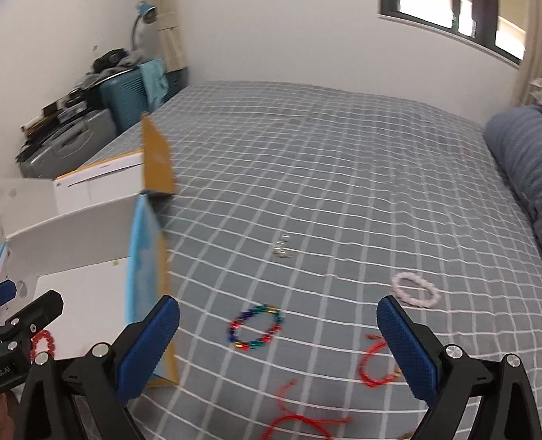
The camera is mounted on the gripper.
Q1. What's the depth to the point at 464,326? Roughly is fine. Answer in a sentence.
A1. The distance between the camera and the point at 464,326 comes out to 0.25 meters.

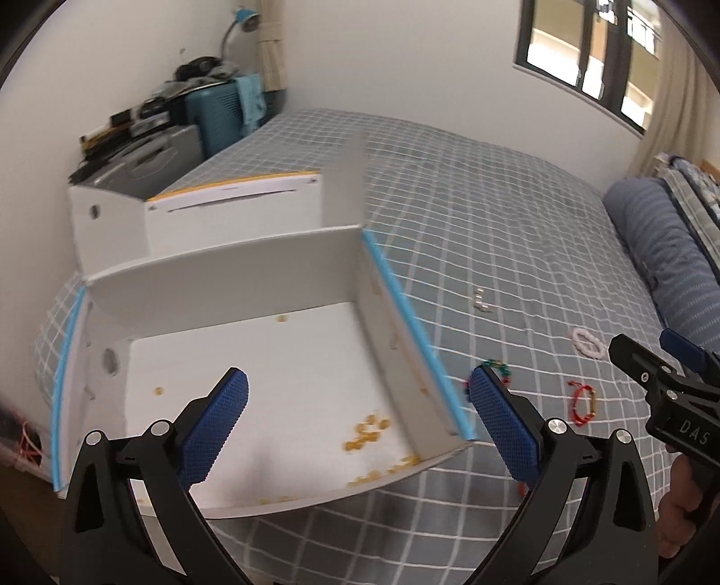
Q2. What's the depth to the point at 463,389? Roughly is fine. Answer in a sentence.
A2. The distance between the camera and the point at 463,389 comes out to 0.29 meters.

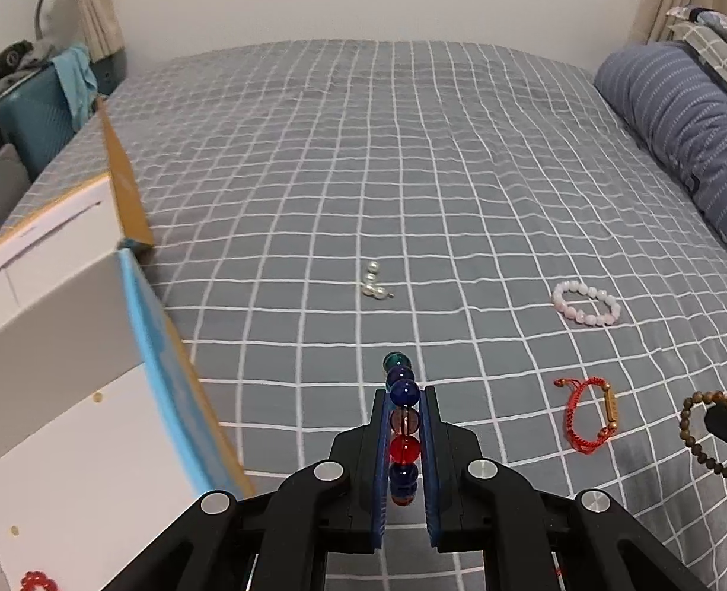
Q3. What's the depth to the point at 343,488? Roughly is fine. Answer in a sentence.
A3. The distance between the camera and the point at 343,488 comes out to 0.07 meters.

